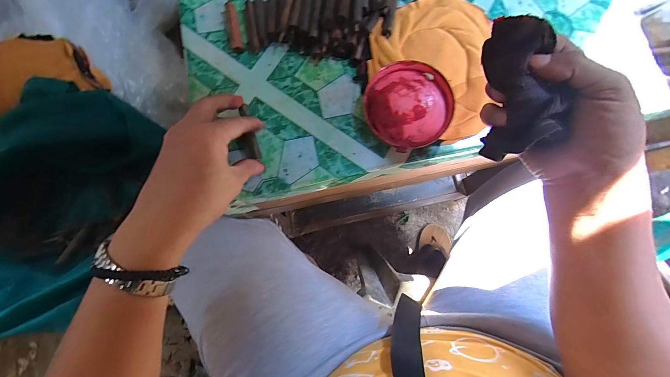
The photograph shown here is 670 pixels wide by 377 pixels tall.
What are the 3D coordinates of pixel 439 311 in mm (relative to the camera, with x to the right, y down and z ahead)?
(139, 165, 410)

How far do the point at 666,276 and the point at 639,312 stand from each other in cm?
46.9

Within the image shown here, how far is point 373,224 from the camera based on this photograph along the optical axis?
3.089 feet

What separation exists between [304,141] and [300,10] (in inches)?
5.96

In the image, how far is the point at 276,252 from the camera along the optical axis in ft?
1.371

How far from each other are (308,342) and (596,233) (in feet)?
0.980

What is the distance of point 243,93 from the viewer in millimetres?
350

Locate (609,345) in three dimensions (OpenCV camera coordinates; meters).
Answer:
(0.221, 0.126, 0.247)

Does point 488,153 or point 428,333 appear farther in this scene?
point 428,333

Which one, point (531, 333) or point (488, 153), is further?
point (531, 333)

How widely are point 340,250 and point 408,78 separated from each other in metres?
0.641

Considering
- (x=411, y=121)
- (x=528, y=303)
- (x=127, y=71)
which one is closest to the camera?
(x=411, y=121)

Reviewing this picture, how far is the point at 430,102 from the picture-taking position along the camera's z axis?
333 mm

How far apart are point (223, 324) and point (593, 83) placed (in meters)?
0.406

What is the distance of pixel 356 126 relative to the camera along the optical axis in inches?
13.52

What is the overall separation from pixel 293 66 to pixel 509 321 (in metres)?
0.394

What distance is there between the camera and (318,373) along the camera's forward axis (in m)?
0.343

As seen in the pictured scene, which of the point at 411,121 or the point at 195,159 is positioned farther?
the point at 411,121

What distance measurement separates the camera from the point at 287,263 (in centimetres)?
41.3

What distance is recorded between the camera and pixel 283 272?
39.8 centimetres

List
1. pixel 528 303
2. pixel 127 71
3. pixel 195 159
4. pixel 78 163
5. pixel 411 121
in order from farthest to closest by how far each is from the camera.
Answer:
pixel 127 71, pixel 78 163, pixel 528 303, pixel 411 121, pixel 195 159

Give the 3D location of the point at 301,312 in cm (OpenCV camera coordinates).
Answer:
(-4.1, 15.2, 37.4)

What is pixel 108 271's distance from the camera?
21.7cm
